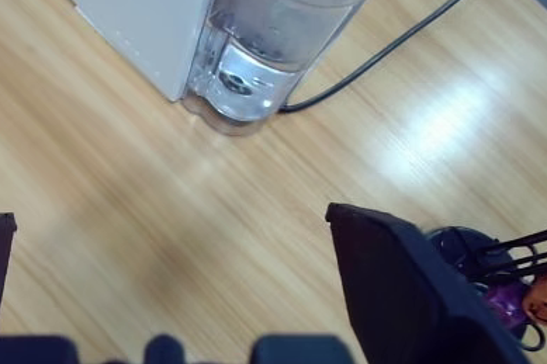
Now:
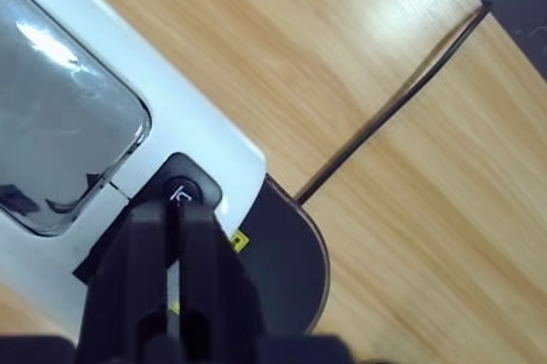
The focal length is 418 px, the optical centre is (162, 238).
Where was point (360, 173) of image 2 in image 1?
[414, 61]
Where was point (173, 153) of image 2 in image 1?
out of view
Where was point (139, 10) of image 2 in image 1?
out of view
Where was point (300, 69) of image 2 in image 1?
out of view
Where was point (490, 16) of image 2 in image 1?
out of view
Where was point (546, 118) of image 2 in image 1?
out of view
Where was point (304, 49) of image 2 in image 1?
out of view
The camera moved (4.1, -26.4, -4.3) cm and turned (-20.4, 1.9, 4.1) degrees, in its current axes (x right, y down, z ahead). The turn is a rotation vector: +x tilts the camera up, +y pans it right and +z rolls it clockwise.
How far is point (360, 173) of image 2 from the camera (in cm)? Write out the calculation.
Same point in image 1: (414, 61)
Lens distortion: small
With the camera's turn undone = (414, 61) rotated by (20.4, -1.9, -4.1) degrees = (438, -174)
Parallax in y = -174 - 173 = -347 px
Pixels from centre = -174 - 238 = -412 px
Depth = (focal length * move down - pixels from centre * move ahead) / parallax = (418 * (-26.4) - (-412) * (-4.3)) / (-347) = (-11035.2 - 1771.6) / (-347) = -12806.8 / (-347) = 36.9 cm
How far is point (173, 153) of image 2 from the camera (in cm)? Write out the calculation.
Same point in image 1: out of view, so can't triangulate
Depth ≈ 12.0 cm
